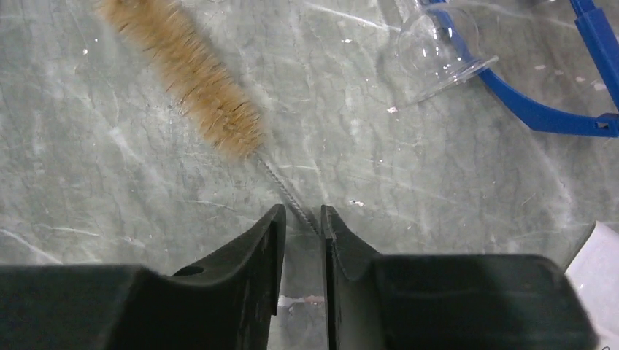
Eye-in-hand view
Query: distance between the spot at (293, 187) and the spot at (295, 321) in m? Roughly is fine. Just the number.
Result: 0.07
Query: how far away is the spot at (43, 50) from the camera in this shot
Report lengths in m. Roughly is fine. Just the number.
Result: 0.15
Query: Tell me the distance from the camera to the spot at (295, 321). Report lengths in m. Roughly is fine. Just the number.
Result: 0.16
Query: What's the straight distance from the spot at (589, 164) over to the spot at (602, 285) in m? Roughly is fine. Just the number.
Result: 0.06
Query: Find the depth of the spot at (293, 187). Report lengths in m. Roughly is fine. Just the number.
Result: 0.15
